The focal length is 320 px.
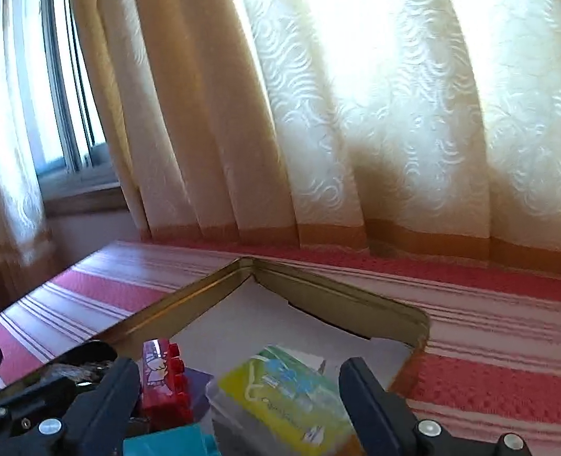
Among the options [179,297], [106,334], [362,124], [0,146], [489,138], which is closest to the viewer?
[106,334]

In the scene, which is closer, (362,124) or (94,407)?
(94,407)

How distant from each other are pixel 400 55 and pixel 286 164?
0.633 ft

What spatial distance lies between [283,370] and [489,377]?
17.3 centimetres

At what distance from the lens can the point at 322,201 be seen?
0.396m

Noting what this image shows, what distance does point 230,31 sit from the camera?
1.111ft

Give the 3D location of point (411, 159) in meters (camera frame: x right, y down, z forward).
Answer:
(0.151, -0.081, 0.343)

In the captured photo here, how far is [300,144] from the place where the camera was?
36.9 cm

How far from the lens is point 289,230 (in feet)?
1.451

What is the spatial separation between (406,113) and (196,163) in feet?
0.950

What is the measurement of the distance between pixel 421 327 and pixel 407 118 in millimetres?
229

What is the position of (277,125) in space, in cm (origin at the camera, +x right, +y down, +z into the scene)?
(-0.1, -12.3, 37.1)

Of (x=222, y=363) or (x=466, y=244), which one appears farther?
(x=466, y=244)

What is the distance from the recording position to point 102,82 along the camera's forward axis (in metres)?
0.461

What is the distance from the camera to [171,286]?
15.37 inches

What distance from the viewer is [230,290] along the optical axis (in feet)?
1.036

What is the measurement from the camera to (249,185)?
430 mm

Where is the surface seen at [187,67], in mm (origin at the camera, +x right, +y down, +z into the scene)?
(-116, -223, 386)

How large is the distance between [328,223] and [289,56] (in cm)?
20.9

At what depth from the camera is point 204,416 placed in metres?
0.177

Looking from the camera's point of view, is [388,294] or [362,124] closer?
[388,294]

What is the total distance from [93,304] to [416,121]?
1.487 ft

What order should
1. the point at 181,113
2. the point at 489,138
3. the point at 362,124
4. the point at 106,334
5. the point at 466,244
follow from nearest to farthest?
the point at 106,334 < the point at 489,138 < the point at 466,244 < the point at 362,124 < the point at 181,113
